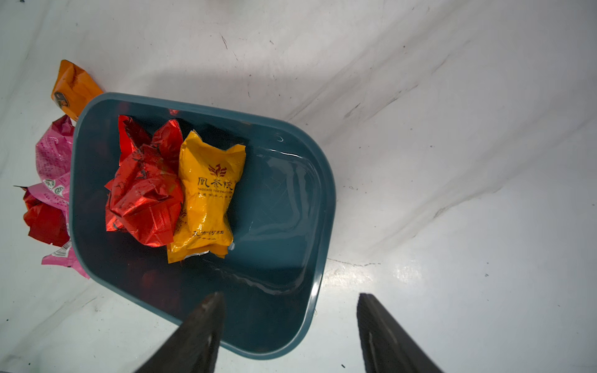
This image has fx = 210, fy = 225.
What's the distance from my viewpoint to the red bag located at column 146, row 196? Give it in cm. Roughly is fine. -> 15 centimetres
Along the approach direction, how far is the smoother yellow sachet located at column 210, row 168 past the fingertips? Give it in cm. Roughly is fine. -> 10 centimetres
Up or down in my own frame, to aim at the smoother yellow sachet located at column 210, row 168? -> Up
Where do I need to move, side to side and up and down, to be pointing at the red bag located at column 146, row 196? Give it in cm. Roughly is fine. -> Left by 10 centimetres, up by 2 centimetres
How big is the sideways gap from the hand to the smoother yellow sachet located at column 210, row 168, and which way? Give it in cm. Roughly is fine. -> Left by 7 centimetres
